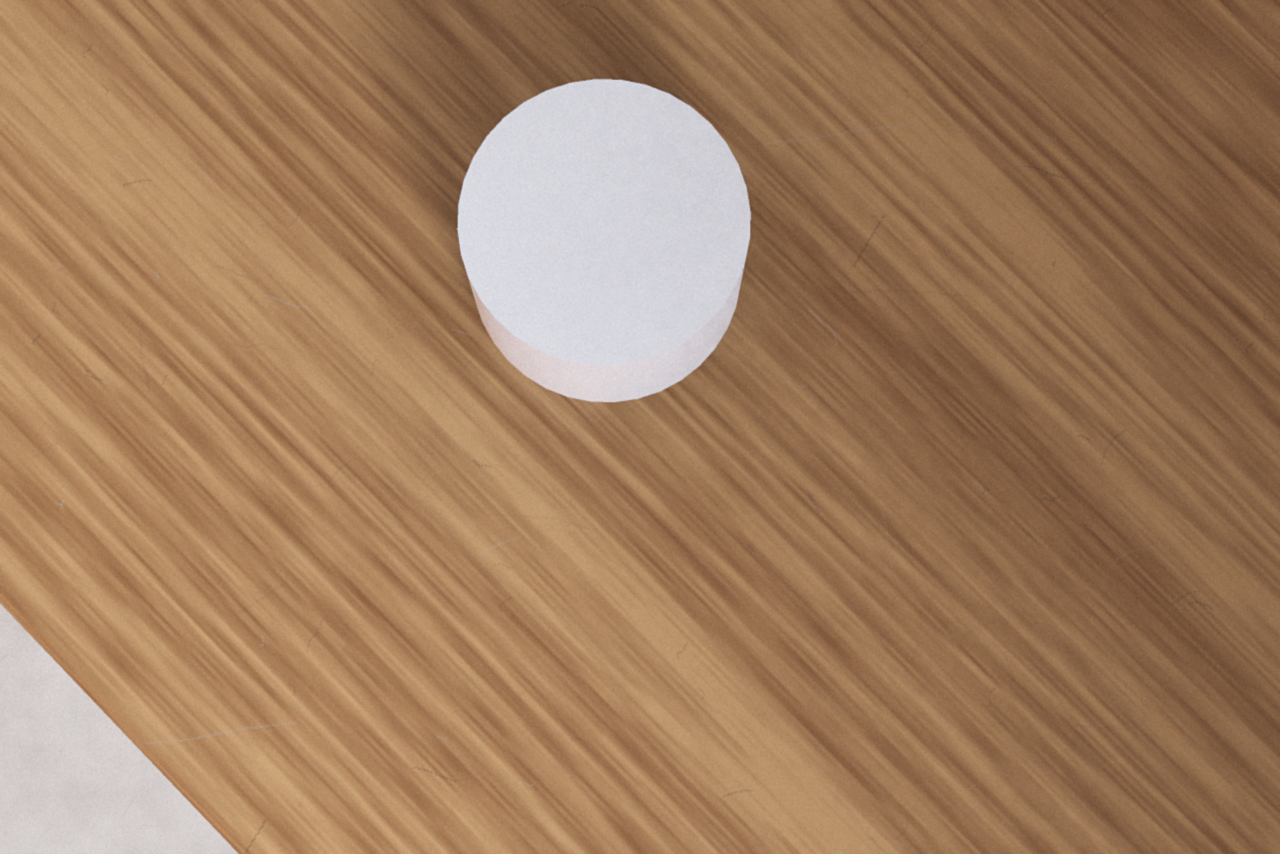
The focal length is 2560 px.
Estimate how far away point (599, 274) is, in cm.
47.2
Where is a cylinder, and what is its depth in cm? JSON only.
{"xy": [604, 238], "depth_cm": 47.3}
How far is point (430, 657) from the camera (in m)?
0.504
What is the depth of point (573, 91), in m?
0.478
